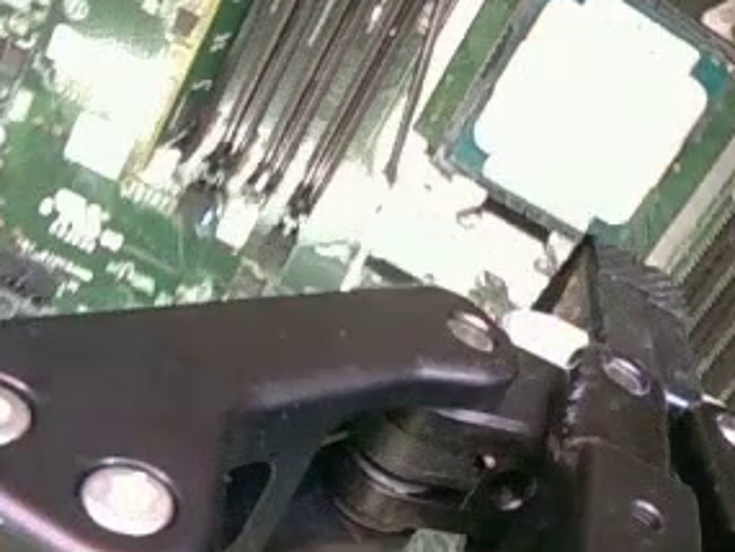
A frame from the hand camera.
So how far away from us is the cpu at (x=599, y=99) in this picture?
232 millimetres
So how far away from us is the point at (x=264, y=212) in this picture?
252 millimetres
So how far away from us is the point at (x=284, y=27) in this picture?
242 millimetres
